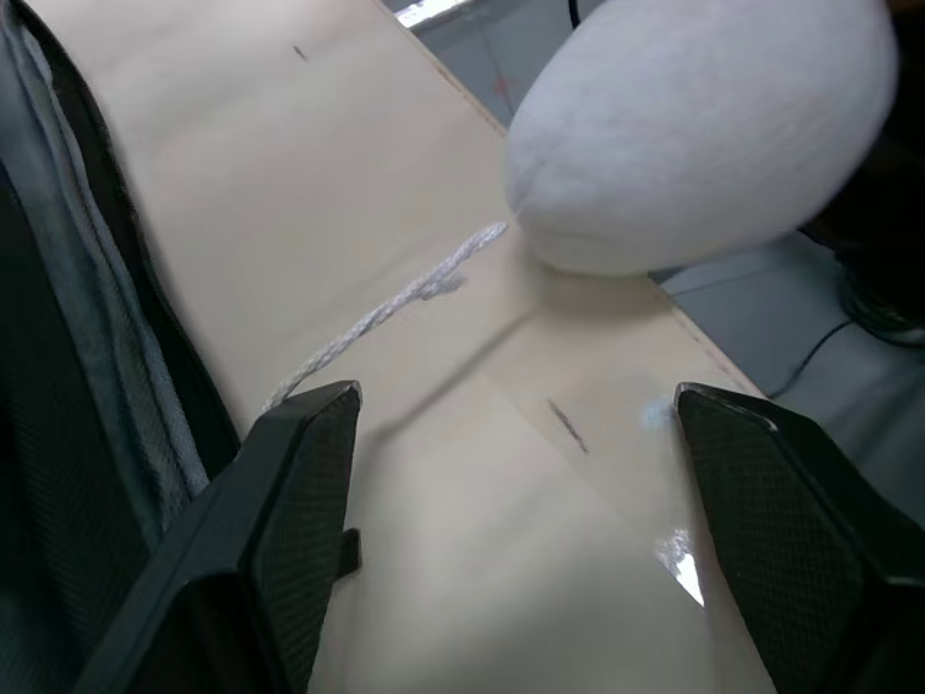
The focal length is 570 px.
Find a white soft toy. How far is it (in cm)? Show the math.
Location: (688, 129)
Edge pixels: (509, 137), (875, 137)
Apparent span = 875 − 509 = 366 px
Real span ≈ 6.5 cm
Depth = focal length × real span ÷ apparent span = 570 × 6.5 ÷ 366 = 10.1 cm
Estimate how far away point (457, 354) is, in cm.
12.2
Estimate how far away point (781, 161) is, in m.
0.094
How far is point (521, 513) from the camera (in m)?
0.104
